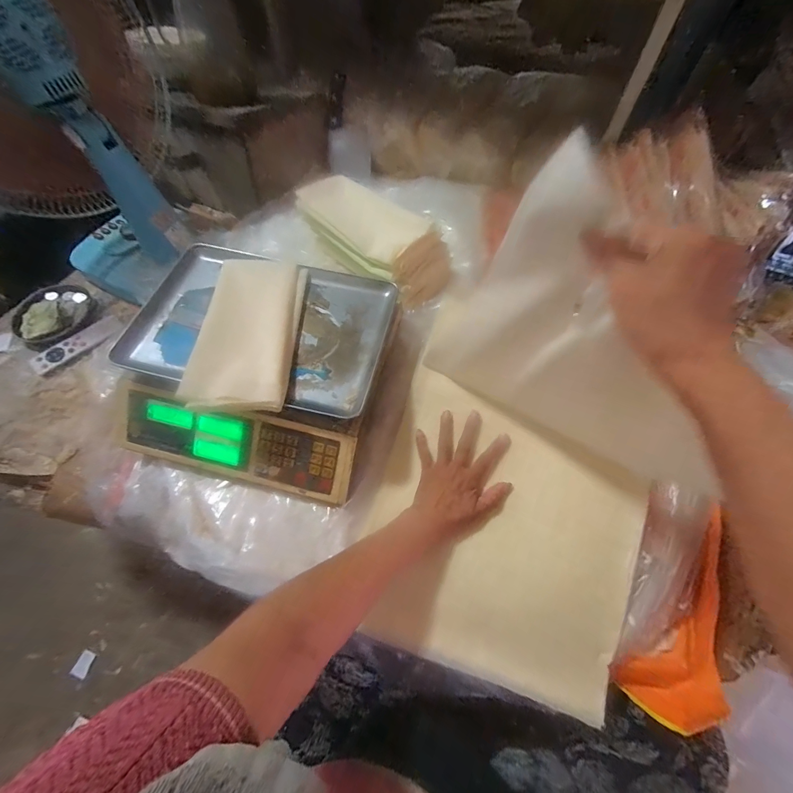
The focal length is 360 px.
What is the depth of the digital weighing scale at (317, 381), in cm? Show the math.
Edge pixels: (115, 342), (368, 408)
Actual size across the view ≈ 38.0 cm
Apparent size = √((368 − 115)² + (408 − 342)²) = 261 px
Depth = focal length × actual size / apparent size = 360 × 38.0 / 261 = 52.4 cm
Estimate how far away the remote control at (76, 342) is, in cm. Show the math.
Edge pixels: (32, 370), (121, 322)
Actual size across the view ≈ 17.9 cm
Apparent size = √((121 − 32)² + (370 − 322)²) = 101 px
Depth = focal length × actual size / apparent size = 360 × 17.9 / 101 = 63.8 cm
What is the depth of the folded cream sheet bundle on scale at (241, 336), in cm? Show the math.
Edge pixels: (255, 259), (227, 412)
Actual size across the view ≈ 20.7 cm
Apparent size = √((255 − 227)² + (412 − 259)²) = 156 px
Depth = focal length × actual size / apparent size = 360 × 20.7 / 156 = 47.8 cm
